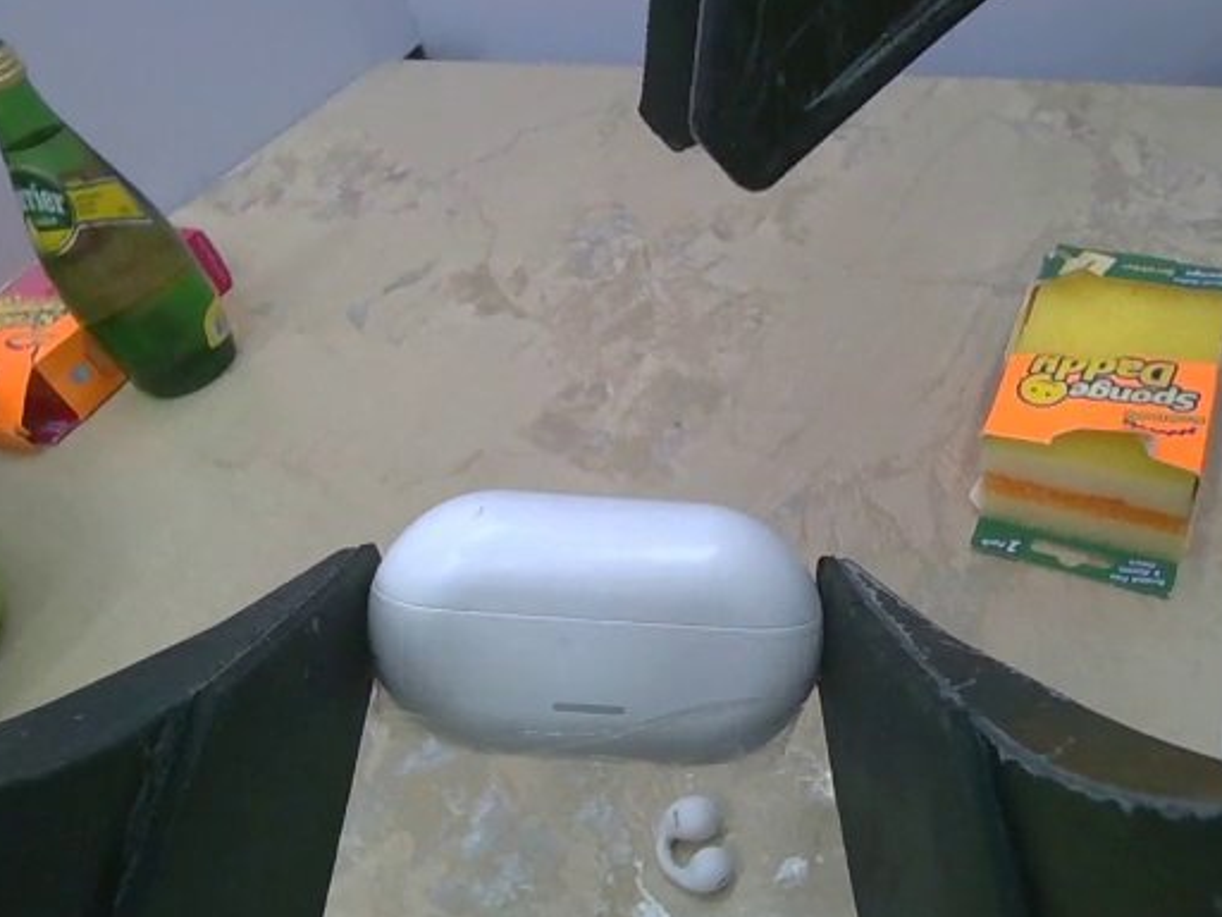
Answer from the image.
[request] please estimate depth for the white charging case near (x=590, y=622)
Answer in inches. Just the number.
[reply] 5.0
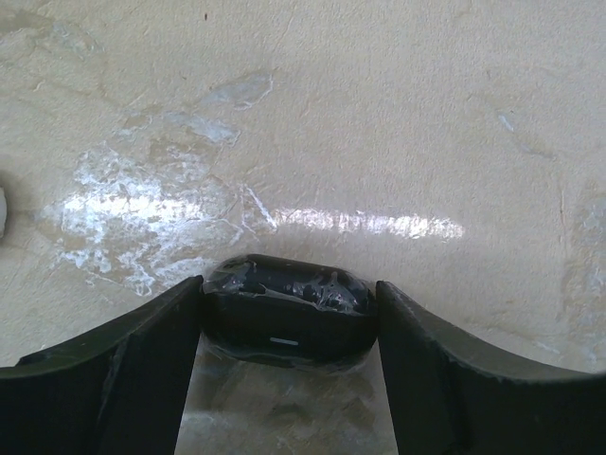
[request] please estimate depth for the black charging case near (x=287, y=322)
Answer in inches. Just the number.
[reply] 5.0
